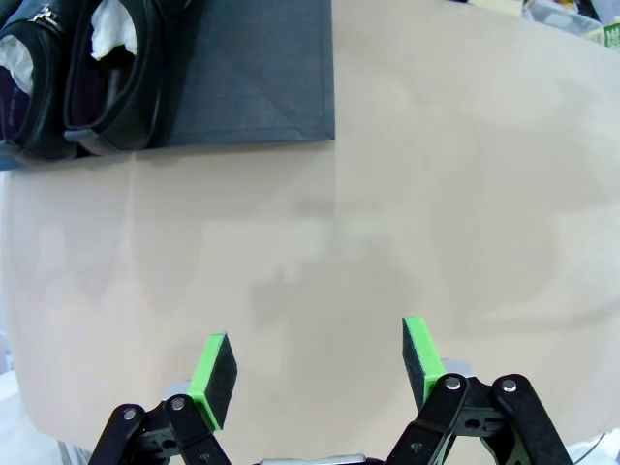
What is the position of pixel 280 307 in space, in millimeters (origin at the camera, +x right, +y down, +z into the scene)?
(-33, 71, 351)

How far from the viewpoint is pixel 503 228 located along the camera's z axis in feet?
1.139

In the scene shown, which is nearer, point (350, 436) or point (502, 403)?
point (502, 403)

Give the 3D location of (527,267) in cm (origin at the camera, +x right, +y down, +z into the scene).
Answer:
(24.2, 3.4, 34.7)

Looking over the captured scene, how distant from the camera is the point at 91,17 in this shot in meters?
0.192

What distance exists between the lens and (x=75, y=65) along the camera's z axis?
0.656ft

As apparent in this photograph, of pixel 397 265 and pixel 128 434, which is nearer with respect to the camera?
pixel 128 434

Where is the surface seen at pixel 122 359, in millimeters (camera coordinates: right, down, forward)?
(-223, 143, 353)

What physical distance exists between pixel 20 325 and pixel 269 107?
0.442m

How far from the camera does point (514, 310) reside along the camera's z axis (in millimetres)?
347

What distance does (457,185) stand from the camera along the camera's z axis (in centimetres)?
34.8

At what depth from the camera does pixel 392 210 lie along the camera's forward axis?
0.349 meters

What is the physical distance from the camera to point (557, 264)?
1.136ft

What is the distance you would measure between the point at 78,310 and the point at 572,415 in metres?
0.659

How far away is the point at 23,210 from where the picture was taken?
0.355 meters

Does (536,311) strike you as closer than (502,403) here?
No

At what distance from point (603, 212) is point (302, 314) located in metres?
0.402

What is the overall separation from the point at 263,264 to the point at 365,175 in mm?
136

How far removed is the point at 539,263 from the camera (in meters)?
0.347

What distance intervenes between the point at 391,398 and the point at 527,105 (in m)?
0.375

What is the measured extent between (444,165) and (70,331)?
48.1 cm
